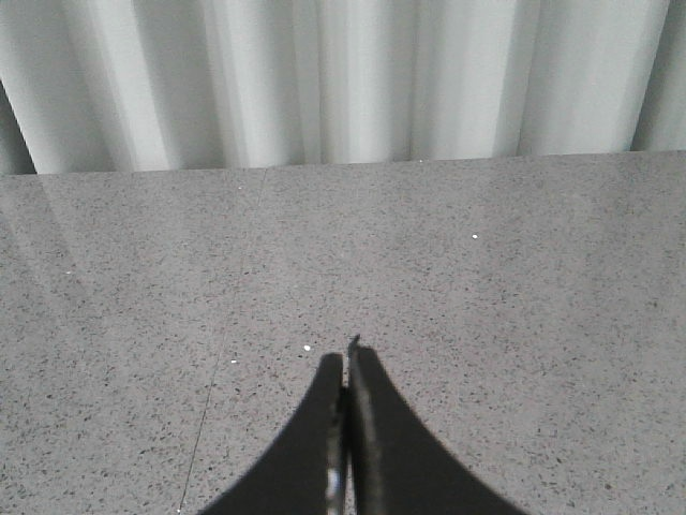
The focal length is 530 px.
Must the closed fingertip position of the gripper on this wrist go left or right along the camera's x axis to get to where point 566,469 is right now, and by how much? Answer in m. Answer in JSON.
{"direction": "right", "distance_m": 0.128}

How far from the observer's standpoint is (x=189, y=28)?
576mm

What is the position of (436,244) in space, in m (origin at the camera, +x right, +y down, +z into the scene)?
(0.092, -0.001, 0.497)

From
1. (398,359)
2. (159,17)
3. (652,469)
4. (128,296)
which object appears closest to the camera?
(652,469)

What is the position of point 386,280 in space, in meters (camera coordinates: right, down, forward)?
(0.041, 0.031, 0.455)

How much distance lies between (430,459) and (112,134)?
0.66 m

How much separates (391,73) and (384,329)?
0.33m

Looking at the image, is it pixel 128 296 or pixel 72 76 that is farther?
pixel 72 76

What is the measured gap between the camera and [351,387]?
0.313 feet

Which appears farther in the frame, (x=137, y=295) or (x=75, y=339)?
(x=137, y=295)

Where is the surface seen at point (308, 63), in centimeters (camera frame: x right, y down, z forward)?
(-3.6, -20.7, 60.6)

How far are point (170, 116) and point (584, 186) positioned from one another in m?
0.47

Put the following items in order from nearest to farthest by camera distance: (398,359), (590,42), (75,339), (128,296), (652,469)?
(652,469) < (398,359) < (75,339) < (128,296) < (590,42)

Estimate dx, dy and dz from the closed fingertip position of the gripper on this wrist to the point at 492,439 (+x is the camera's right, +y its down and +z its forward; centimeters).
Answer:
(9.0, 8.6, 20.8)

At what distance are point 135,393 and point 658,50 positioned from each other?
65.8cm

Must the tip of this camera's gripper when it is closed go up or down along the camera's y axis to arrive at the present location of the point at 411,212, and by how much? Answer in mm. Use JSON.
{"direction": "up", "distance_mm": 65}

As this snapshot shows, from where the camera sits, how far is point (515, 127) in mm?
662

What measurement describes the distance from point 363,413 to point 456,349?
0.31 metres

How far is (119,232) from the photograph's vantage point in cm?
53.3

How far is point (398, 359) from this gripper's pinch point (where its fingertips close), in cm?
27.1

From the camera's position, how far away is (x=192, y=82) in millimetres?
604

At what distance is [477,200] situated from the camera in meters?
0.56

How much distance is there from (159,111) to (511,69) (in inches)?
15.82

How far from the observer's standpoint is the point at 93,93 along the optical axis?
2.033 feet

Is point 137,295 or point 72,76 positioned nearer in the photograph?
point 137,295

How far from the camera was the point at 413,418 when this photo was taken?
0.08m

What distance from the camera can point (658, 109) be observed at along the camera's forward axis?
0.65m
